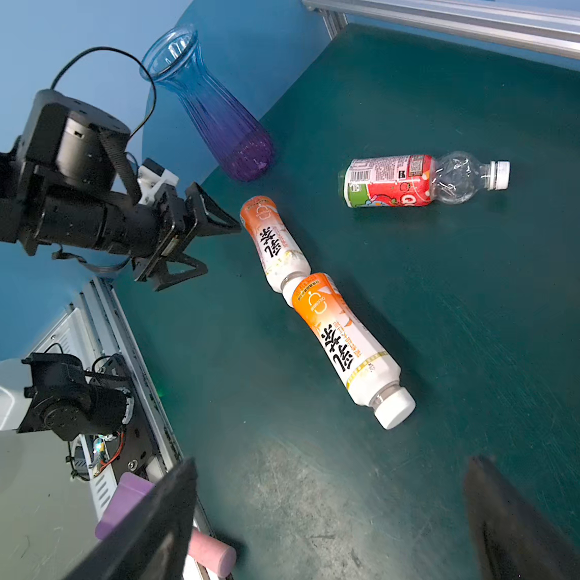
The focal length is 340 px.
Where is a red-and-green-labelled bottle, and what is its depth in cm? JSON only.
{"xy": [408, 179], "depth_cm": 43.1}
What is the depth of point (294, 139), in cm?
64.4
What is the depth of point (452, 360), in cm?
37.3
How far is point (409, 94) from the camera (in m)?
0.567
